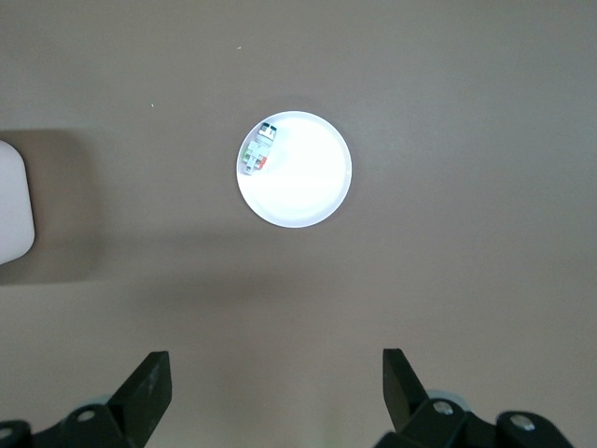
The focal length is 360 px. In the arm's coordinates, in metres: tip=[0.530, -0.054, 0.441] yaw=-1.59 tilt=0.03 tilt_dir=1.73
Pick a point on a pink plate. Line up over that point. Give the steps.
Pink plate: pixel (308, 192)
Where the gripper would land: (298, 229)
Error right in the image ≈ 0.017 m
Error up in the image ≈ 0.060 m
Image right, in the arm's axes = (cos(yaw), sin(yaw)) = (cos(-1.59), sin(-1.59)) = (-0.019, -1.000)
Image up, in the arm's axes = (-sin(yaw), cos(yaw)) = (1.000, -0.019)
Move = error right × image right + error up × image up = 0.017 × (-0.019, -1.000) + 0.060 × (1.000, -0.019) = (0.060, -0.018) m
Target = tip + move = (0.530, -0.054) + (0.060, -0.018) = (0.590, -0.072) m
Distance to move = √(0.060² + (-0.018)²) = 0.063 m
Lined up to begin with (within 0.02 m)? 0.063 ≥ 0.02, so no
